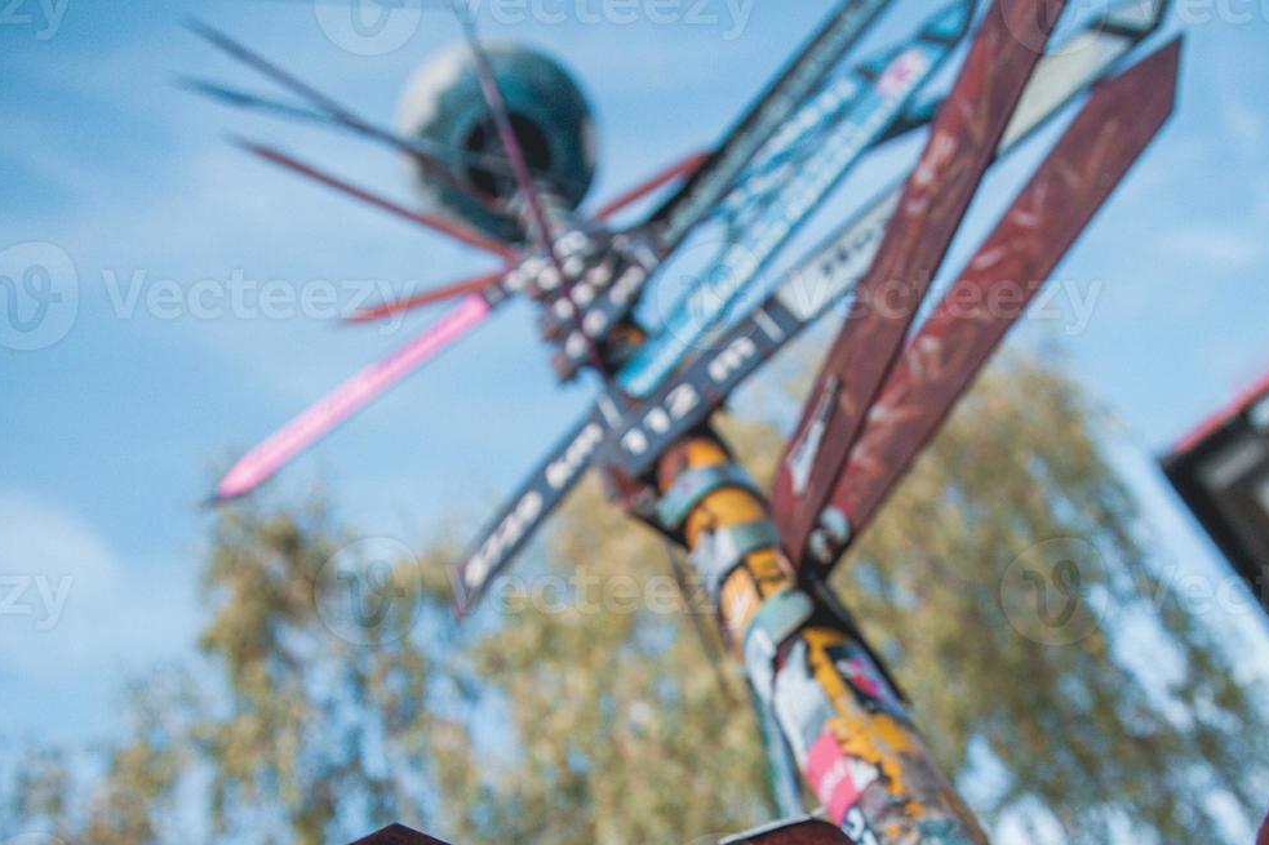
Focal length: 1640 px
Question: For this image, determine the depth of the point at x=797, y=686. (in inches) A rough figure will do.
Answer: Maybe 79 inches.

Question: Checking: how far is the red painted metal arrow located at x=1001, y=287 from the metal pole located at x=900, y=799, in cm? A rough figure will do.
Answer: Roughly 60 centimeters in a straight line.

